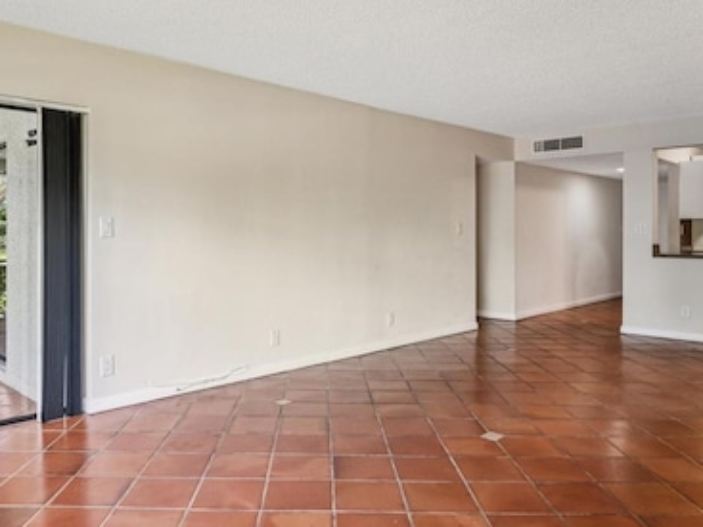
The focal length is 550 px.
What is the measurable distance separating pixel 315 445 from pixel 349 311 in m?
2.13

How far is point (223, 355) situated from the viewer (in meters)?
4.16

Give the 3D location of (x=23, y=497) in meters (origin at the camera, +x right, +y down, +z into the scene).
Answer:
(-1.48, 1.05, 2.42)

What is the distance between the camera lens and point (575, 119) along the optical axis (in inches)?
241

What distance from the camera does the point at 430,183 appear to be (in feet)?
19.5

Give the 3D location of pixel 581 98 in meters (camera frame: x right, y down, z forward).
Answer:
(2.07, -1.52, 5.14)

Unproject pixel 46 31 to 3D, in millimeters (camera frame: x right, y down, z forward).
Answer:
(-1852, -1407, 3042)

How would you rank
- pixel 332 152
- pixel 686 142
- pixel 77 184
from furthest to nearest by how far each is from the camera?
pixel 686 142, pixel 332 152, pixel 77 184

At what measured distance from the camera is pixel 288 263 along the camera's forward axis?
4569 millimetres

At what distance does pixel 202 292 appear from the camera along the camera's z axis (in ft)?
13.0

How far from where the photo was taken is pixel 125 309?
11.7ft

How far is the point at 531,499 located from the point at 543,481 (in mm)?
204

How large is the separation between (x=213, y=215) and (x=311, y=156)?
1.14m

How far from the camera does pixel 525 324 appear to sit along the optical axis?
278 inches

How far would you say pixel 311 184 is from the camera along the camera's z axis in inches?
186

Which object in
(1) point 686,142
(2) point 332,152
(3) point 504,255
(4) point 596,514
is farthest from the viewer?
(3) point 504,255

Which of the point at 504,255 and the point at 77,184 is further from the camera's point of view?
the point at 504,255

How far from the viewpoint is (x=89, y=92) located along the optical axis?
327 cm

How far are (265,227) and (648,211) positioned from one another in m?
4.50

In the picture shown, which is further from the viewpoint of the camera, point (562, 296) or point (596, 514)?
point (562, 296)

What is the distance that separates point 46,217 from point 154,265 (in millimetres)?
762

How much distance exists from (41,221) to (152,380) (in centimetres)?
131
